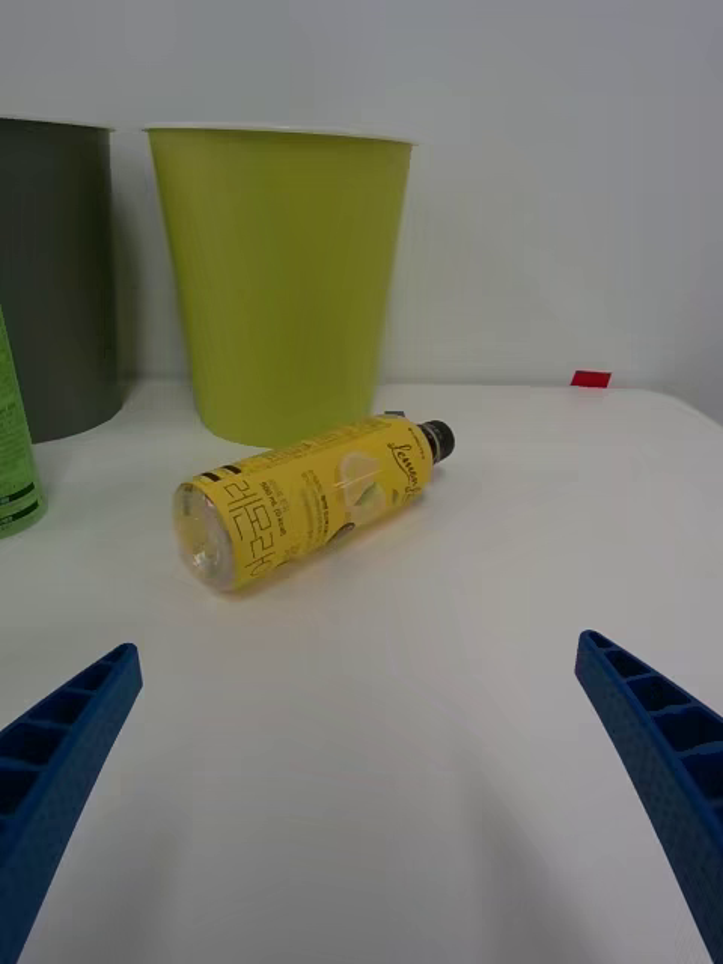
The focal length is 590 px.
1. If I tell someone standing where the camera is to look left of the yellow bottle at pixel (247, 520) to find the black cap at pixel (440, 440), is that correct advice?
no
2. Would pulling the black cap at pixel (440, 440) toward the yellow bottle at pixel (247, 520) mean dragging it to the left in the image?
yes
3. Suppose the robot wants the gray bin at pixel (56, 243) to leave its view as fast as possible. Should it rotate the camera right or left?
right
